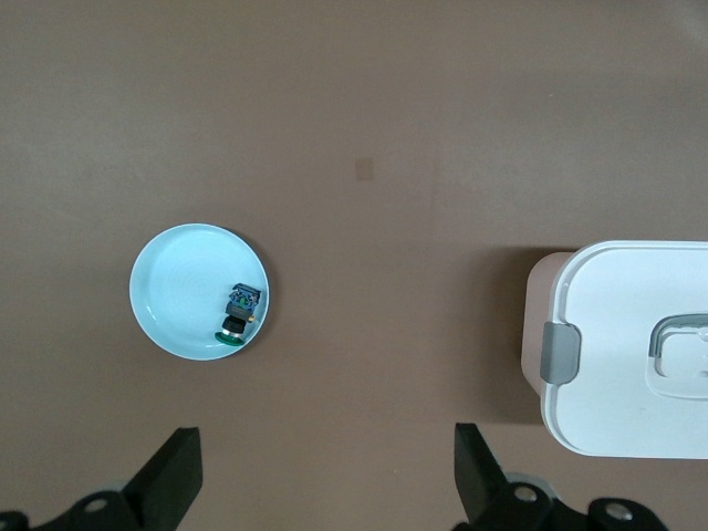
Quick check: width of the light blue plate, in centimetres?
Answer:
18 centimetres
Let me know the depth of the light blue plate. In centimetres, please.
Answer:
58 centimetres
